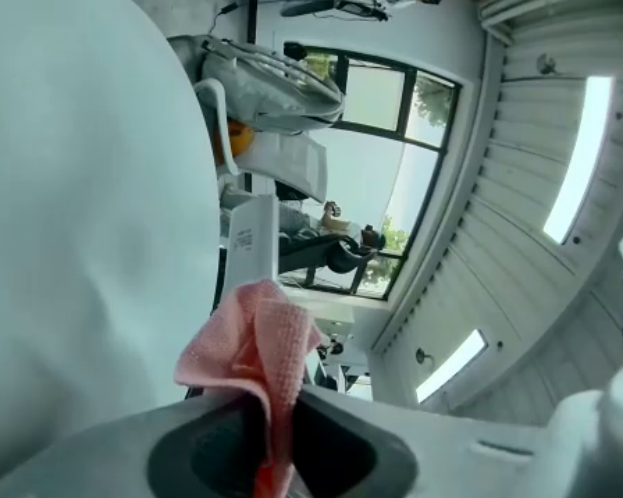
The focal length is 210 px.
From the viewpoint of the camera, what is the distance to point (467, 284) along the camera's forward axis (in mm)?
2462

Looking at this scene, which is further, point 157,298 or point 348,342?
point 348,342

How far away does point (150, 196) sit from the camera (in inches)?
6.65

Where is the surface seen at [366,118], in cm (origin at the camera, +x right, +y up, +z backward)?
(75.2, 171.9, -264.2)

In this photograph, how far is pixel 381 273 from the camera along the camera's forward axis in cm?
361.8

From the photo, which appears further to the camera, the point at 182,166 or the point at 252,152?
the point at 252,152

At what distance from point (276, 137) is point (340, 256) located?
56.9 cm

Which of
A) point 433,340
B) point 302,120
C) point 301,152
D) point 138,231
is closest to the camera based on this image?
point 138,231

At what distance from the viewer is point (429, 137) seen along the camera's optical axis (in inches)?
106.31

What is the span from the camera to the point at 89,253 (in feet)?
0.338

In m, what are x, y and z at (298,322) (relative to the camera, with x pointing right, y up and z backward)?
(-0.006, -0.034, -0.095)

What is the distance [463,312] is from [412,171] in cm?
200.1

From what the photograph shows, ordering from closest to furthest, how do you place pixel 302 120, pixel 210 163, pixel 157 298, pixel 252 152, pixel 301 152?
1. pixel 157 298
2. pixel 210 163
3. pixel 302 120
4. pixel 252 152
5. pixel 301 152

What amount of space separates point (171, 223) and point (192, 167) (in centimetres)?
8.2

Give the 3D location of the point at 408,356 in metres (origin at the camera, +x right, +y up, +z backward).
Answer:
(1.715, -1.773, -3.213)

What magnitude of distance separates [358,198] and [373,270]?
4.144 feet

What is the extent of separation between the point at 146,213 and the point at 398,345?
426.7 centimetres

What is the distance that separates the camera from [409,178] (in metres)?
2.961

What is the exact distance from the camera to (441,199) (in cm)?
280.7

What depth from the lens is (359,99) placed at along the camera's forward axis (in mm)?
2533

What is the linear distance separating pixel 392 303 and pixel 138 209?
395.5 centimetres

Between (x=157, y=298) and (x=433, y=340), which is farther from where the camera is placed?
(x=433, y=340)

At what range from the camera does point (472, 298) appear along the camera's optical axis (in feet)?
7.680
